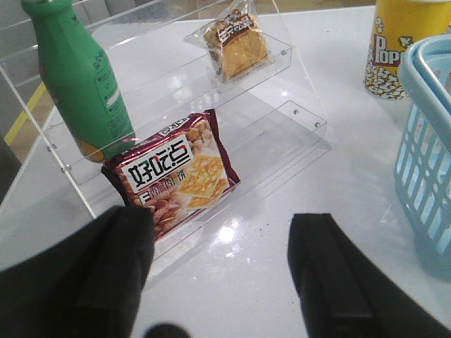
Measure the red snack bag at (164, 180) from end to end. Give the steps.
Actual span ≈ 13.5 cm
Endpoints: (125, 203), (223, 147)
Span in pixels = sqrt((223 - 125)^2 + (203 - 147)^2) = 113 px
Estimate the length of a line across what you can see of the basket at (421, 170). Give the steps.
Actual span ≈ 24.1 cm
Endpoints: (422, 40), (422, 258)
Span in pixels = 258 - 40 = 218 px
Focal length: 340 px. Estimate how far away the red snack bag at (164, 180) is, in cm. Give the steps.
Depth = focal length * actual span / span in pixels = 340 * 13.5 / 113 = 40.6 cm
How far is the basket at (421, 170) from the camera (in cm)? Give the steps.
Depth = focal length * actual span / span in pixels = 340 * 24.1 / 218 = 37.6 cm
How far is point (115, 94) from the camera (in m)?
0.360
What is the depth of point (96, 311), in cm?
7.4
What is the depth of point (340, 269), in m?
0.085
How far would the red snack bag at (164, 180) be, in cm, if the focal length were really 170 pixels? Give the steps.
Depth = focal length * actual span / span in pixels = 170 * 13.5 / 113 = 20.3 cm
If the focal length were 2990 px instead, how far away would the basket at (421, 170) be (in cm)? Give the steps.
Depth = focal length * actual span / span in pixels = 2990 * 24.1 / 218 = 330.5 cm
